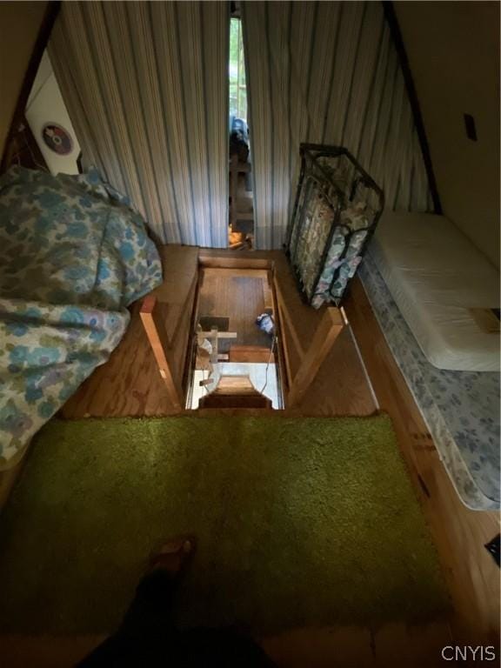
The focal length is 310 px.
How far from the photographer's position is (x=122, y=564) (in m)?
1.12

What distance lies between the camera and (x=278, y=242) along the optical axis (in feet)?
8.21

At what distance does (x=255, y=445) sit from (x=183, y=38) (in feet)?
6.84

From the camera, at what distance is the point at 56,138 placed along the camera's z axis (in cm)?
277

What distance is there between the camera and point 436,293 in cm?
149

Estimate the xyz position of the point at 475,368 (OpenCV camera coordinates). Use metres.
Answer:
(0.93, 0.14, 1.28)

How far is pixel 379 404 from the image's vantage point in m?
1.59

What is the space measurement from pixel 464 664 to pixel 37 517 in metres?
1.59

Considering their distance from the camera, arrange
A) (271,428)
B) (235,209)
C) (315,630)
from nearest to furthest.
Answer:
1. (315,630)
2. (271,428)
3. (235,209)

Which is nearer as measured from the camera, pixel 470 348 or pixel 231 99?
pixel 470 348

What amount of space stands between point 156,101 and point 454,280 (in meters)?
1.92

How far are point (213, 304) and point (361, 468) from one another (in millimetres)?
2822

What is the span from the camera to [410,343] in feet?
4.91

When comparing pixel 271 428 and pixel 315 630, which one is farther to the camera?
pixel 271 428

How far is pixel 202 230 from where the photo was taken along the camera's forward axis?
7.86 ft

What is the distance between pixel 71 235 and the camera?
5.45 ft

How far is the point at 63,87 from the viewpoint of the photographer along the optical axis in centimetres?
174

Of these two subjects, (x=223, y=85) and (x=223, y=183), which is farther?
(x=223, y=183)

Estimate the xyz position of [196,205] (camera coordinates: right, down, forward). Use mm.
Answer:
(-395, -932, 2244)

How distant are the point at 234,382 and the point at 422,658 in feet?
7.92

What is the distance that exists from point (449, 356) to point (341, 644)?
3.58ft

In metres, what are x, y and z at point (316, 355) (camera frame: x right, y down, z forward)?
(0.27, 0.09, 1.25)

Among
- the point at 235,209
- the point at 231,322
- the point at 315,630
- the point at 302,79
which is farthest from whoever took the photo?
the point at 231,322
